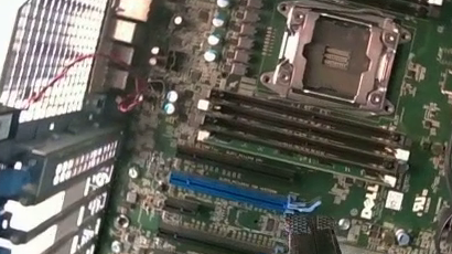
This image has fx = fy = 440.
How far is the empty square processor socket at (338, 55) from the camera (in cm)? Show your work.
Physical size ≈ 8.4 cm
Endpoints: (281, 46), (392, 65)
Size in pixels = √((392 - 281)² + (65 - 46)²) = 113 px
Distance = focal length · physical size / size in pixels = 440 · 8.4 / 113 = 32.7 cm
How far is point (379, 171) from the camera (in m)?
0.322
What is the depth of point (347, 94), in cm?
32.7
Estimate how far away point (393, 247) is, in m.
0.328
